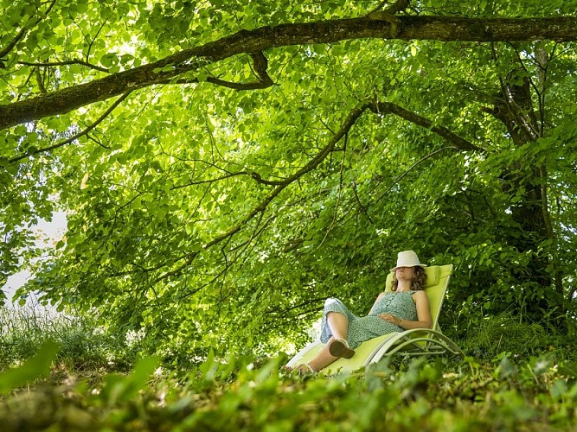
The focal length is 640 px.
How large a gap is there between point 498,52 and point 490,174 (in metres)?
1.39

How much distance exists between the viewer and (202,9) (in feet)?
15.2

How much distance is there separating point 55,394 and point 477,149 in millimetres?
5602

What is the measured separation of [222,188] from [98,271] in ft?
5.11

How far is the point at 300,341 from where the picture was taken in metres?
9.57

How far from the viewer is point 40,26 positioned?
4025 mm

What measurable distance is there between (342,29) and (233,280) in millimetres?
3263

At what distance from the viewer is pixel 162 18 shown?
4.06 metres

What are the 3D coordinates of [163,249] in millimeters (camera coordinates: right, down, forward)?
(-982, 261, 5047)

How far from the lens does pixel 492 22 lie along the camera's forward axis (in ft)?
12.6

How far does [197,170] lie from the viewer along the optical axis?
5.30 meters

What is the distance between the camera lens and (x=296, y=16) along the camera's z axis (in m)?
4.74

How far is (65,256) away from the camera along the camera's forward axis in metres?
4.89

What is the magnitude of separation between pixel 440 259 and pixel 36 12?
4.05 m

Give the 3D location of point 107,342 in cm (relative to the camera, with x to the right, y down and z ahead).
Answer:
(-261, 183, 932)

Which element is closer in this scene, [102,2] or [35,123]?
[102,2]

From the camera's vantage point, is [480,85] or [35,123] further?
[480,85]

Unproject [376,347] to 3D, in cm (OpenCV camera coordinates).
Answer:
(56, 83, 405)

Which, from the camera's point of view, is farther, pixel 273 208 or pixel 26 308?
pixel 26 308

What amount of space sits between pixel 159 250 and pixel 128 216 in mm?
533

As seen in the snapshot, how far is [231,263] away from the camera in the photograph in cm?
598

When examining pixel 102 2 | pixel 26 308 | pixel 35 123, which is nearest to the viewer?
pixel 102 2

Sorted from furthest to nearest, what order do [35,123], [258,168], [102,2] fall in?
[258,168], [35,123], [102,2]
